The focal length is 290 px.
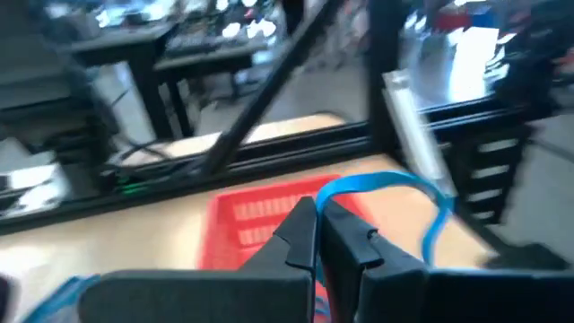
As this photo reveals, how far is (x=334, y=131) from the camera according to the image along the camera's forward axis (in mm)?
413

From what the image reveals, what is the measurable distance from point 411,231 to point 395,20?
0.215 metres

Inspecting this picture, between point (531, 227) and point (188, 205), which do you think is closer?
point (188, 205)

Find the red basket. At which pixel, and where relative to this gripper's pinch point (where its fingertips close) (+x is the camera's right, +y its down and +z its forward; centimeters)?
(247, 220), offset (-4.7, 2.9, 14.1)

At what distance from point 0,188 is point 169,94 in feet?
2.225

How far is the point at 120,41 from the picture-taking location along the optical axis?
830 mm

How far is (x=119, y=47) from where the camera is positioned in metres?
0.831

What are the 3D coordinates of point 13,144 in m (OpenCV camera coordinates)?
(-0.271, -0.020, 0.282)

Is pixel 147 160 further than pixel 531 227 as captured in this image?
No

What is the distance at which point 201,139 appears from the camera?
0.499m

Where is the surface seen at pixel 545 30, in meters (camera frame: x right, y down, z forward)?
(0.316, -0.165, 0.355)

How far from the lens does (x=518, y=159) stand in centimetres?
42.1

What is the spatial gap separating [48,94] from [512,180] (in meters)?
0.599

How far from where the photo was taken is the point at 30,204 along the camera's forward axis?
328mm

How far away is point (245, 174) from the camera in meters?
0.359

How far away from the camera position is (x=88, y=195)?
333 mm

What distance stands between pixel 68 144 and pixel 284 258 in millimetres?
341

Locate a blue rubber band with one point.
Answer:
(421, 194)

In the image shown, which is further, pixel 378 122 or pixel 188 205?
pixel 378 122
